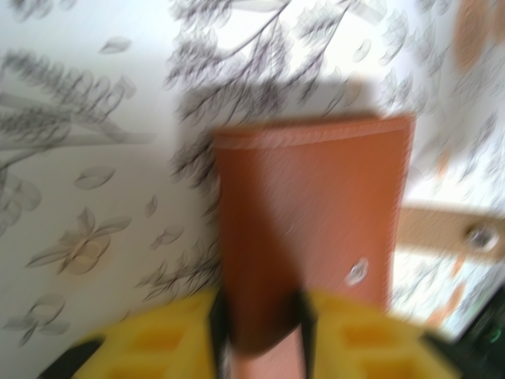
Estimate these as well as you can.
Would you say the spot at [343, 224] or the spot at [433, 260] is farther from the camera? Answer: spot at [433, 260]
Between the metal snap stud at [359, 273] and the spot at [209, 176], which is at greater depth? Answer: metal snap stud at [359, 273]
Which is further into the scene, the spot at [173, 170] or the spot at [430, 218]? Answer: spot at [430, 218]
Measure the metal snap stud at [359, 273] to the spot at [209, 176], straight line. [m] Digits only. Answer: 0.063
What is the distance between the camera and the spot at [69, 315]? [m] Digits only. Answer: 0.069
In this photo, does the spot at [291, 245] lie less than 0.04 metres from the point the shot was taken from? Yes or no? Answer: No.
